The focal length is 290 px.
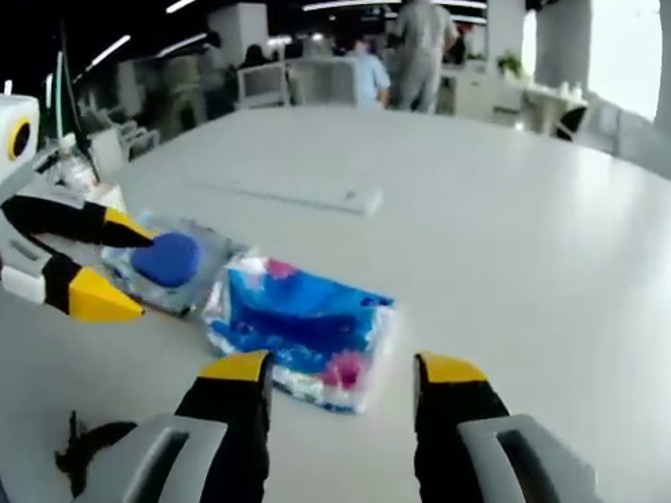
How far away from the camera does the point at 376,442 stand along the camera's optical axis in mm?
152

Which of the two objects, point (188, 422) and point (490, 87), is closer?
point (188, 422)

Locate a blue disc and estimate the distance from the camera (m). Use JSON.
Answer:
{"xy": [168, 261], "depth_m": 0.283}

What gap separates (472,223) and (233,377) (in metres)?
0.32

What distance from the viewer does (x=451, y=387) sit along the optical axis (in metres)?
0.08

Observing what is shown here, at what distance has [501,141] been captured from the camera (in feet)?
1.88

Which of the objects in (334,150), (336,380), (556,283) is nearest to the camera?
(336,380)

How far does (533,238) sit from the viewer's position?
291 millimetres

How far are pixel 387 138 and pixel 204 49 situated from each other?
10.815 ft

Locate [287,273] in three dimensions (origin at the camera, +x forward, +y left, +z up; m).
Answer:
(0.252, 0.042, -0.020)

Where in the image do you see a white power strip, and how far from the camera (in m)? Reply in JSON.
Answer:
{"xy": [291, 194], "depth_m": 0.406}

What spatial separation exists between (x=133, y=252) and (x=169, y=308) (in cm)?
13.1

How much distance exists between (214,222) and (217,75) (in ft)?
10.61

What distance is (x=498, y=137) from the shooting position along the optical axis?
600 millimetres

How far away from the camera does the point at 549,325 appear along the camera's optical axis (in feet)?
0.65

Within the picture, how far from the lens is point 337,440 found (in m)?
0.15

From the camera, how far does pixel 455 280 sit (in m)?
0.26

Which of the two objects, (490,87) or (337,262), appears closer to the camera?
(337,262)

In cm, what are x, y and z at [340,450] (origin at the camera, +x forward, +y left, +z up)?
(14.9, -0.3, -12.7)

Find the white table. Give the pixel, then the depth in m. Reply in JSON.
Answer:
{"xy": [528, 265], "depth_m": 0.257}
